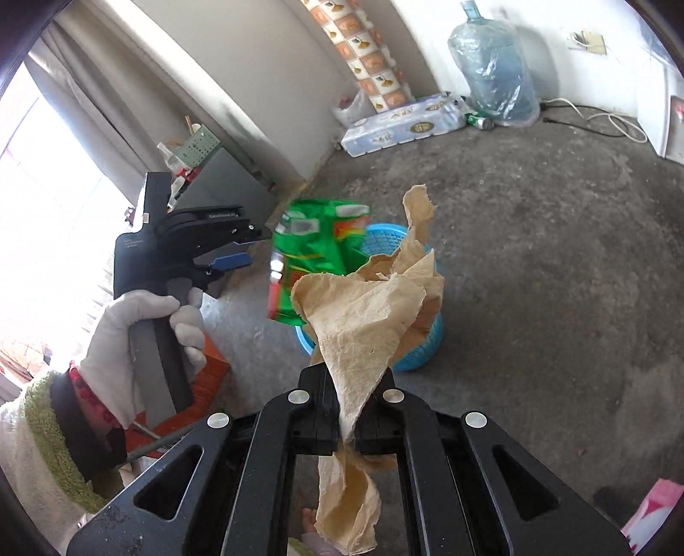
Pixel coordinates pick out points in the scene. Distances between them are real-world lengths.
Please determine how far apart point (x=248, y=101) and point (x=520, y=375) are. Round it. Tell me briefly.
The distance from point (x=248, y=101) to point (x=520, y=375) is 126cm.
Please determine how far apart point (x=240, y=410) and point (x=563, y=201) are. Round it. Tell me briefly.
The distance from point (x=240, y=410) to point (x=563, y=201) is 107cm.
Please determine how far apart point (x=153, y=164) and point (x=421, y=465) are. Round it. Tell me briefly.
The distance from point (x=153, y=164) to point (x=421, y=465) is 146cm.
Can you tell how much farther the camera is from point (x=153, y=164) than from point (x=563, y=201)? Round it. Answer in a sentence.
The depth gap between point (x=563, y=201) and the farther point (x=153, y=164) is 46cm.
